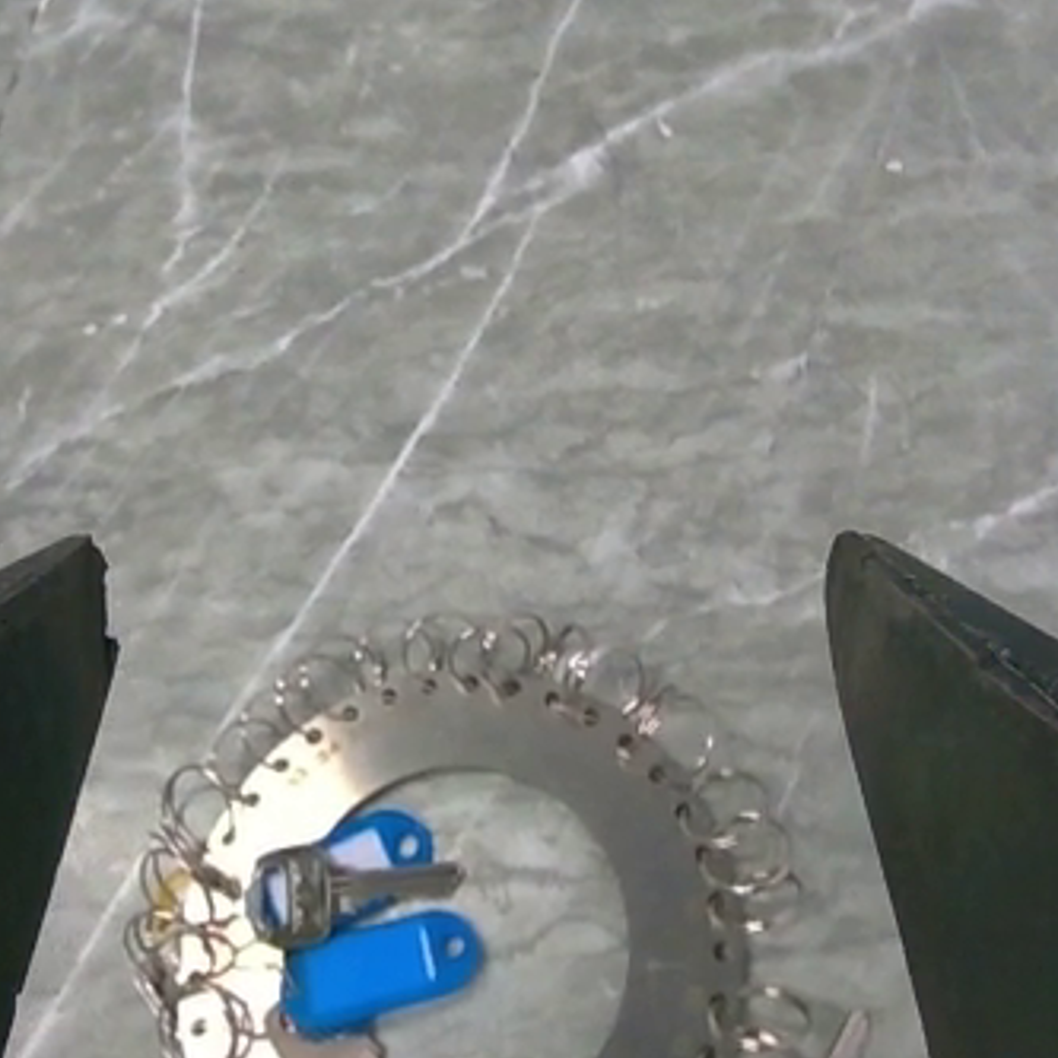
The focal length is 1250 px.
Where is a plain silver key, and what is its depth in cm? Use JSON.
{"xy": [303, 891], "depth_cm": 31.8}
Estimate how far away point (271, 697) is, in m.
0.351
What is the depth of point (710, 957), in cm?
30.1
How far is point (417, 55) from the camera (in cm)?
46.3
